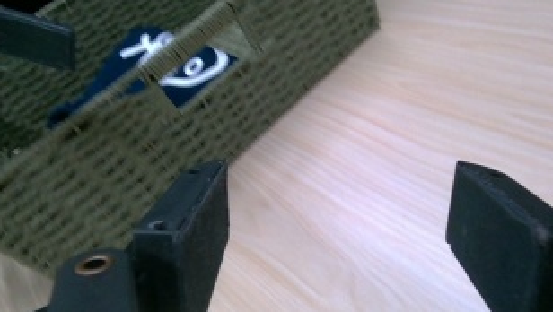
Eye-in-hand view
How far does the basket at 193,104 lie from the point of view of this shot (centimeters)? -> 30.8
Camera distance of the surface at 315,156 (centimeters)? -> 32.9
i need the depth for the surface at 415,226
Use centimeters. -> 25.7
Depth of the surface at 306,79 from the viewer (centimeters)? -> 37.0
